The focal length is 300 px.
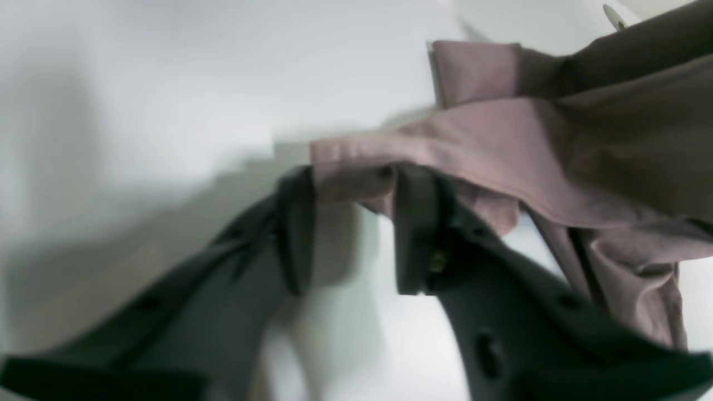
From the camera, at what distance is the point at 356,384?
11.0 cm

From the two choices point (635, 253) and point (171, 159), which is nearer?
point (171, 159)

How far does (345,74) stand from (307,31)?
3.3 centimetres

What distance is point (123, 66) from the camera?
0.387 feet

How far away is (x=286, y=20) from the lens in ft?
0.539

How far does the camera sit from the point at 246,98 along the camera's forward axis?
0.448 ft

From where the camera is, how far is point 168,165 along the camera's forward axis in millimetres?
112

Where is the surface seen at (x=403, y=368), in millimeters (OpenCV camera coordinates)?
(16, 65, 119)

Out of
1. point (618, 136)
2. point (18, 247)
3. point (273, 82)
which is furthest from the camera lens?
point (618, 136)

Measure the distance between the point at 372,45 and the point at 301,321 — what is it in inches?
6.38

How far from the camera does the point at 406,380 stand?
117mm

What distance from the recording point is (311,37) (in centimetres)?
16.8

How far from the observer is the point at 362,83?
0.170 m

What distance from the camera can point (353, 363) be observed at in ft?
0.367

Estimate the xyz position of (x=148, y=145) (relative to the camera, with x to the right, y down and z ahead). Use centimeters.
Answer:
(-7.9, -2.2, 11.1)

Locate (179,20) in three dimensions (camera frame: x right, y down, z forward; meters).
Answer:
(-0.084, -0.084, 0.137)

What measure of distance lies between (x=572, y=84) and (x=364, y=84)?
18.0cm

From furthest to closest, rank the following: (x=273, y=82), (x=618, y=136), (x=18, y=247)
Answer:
(x=618, y=136)
(x=273, y=82)
(x=18, y=247)

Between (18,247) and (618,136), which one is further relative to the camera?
(618,136)

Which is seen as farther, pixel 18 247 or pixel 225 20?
pixel 225 20

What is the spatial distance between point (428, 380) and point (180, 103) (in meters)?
0.151

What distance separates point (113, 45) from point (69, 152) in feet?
0.165

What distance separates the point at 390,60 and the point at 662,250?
21.1cm
